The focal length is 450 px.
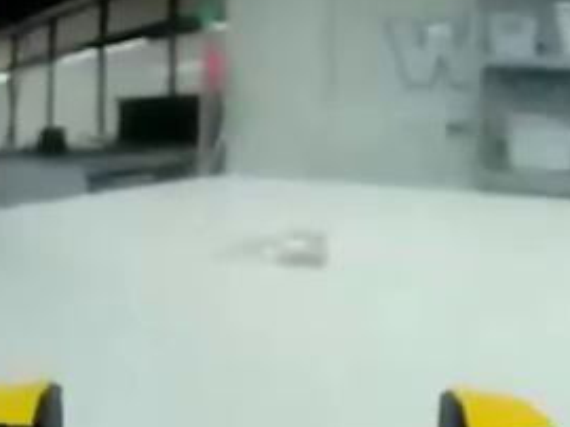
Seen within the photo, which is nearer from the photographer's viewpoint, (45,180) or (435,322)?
(435,322)

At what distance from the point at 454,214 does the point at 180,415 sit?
0.673 meters

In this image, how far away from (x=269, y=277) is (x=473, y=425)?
0.361m

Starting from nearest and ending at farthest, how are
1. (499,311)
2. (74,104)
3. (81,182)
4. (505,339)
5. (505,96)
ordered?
(505,339), (499,311), (81,182), (505,96), (74,104)

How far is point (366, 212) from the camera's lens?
791 mm

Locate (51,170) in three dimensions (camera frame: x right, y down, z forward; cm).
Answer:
(-132.5, -23.7, 229.6)

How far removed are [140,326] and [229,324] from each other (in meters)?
0.067

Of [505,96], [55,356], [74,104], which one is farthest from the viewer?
[74,104]

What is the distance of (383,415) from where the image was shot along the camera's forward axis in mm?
216

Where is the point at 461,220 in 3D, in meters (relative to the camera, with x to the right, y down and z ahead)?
(0.302, 0.015, 0.725)

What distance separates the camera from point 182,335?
0.305m

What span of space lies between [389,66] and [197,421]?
3.479 meters

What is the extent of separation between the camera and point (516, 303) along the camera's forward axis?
358 millimetres

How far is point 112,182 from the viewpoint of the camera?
2.496 m

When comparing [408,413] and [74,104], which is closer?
[408,413]

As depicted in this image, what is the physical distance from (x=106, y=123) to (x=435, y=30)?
10.923ft

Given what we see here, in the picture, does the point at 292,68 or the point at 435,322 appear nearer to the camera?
the point at 435,322

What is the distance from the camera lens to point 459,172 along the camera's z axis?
3.198 meters

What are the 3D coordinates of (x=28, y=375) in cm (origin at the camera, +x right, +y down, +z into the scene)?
(-15.2, 10.1, 22.5)

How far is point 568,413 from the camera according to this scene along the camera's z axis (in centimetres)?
19.4

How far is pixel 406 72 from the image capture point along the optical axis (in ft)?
10.783

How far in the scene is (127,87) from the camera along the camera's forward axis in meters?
4.206

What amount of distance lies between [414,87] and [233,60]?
160.3 cm
